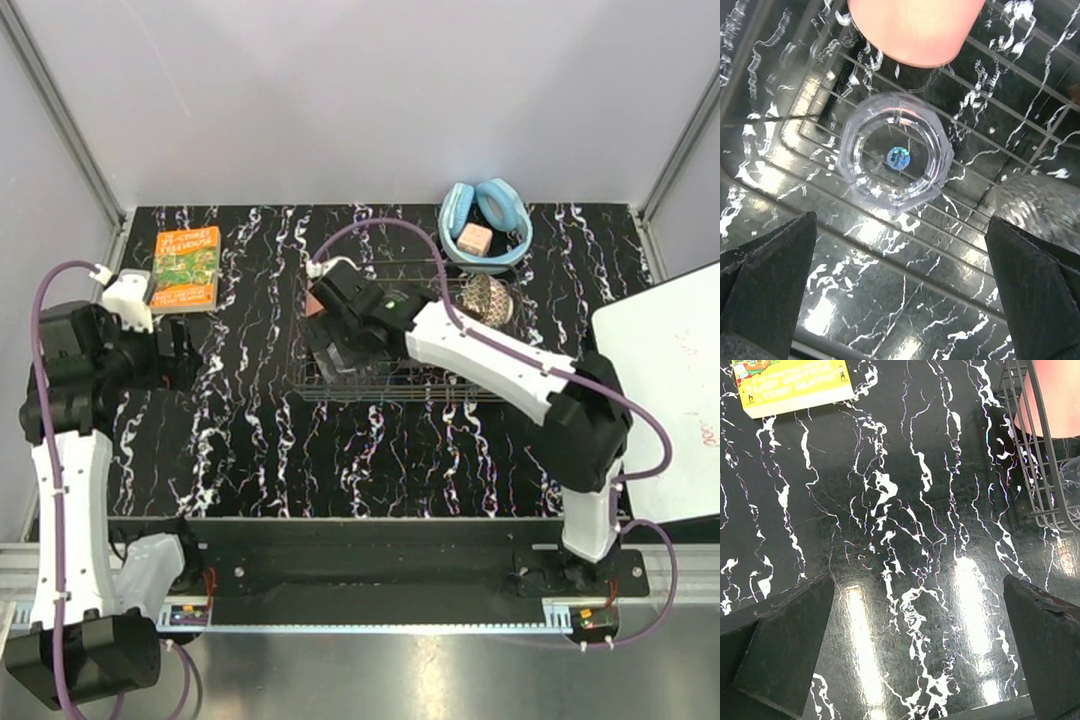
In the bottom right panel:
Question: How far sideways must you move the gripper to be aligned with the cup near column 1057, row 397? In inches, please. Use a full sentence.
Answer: The left/right gap between the gripper fingers and the cup near column 1057, row 397 measures 5.5 in to the right.

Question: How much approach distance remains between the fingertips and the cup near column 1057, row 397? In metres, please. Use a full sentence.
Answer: Depth-wise, along the approach, the cup near column 1057, row 397 lies in front of the fingers by 0.231 m.

